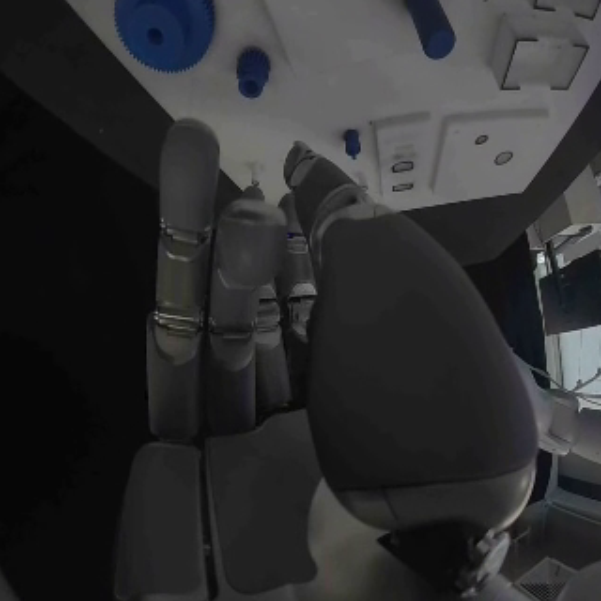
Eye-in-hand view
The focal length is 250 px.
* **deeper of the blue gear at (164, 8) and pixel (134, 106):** Pixel (134, 106)
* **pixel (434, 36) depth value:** 7.3 cm
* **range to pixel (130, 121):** 17.6 cm
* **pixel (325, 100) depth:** 16.9 cm
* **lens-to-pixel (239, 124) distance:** 19.1 cm
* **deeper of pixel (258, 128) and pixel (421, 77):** Pixel (258, 128)
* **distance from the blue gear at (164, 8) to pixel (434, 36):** 13.6 cm
